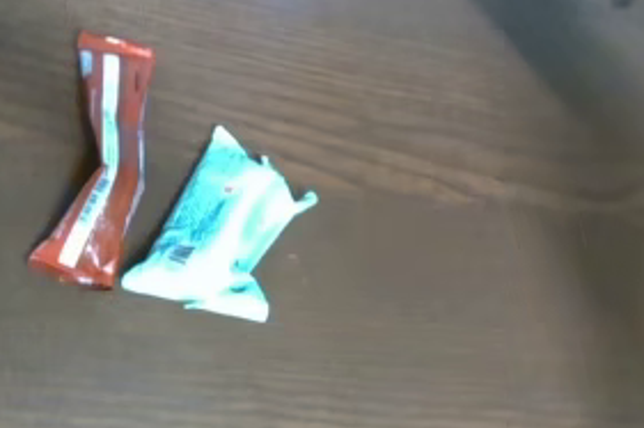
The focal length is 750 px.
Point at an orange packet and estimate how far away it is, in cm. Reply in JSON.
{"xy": [81, 252], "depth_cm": 43.1}
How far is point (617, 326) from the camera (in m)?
0.574
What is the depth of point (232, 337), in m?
0.468
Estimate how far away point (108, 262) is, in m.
0.436
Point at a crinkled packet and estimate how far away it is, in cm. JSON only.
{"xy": [234, 214], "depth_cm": 44.6}
